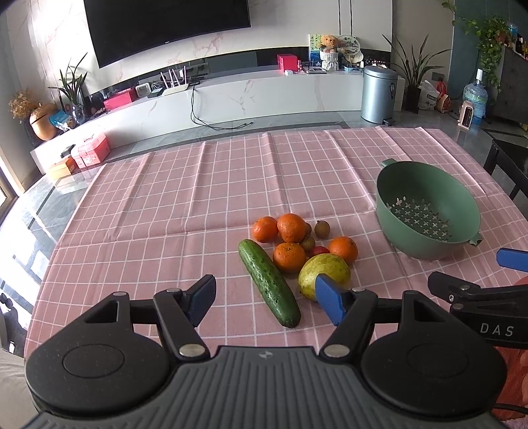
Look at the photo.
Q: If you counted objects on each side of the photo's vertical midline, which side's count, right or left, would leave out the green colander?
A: left
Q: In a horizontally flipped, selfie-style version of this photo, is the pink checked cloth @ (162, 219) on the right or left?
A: right
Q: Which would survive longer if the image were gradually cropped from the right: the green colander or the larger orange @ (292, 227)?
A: the larger orange
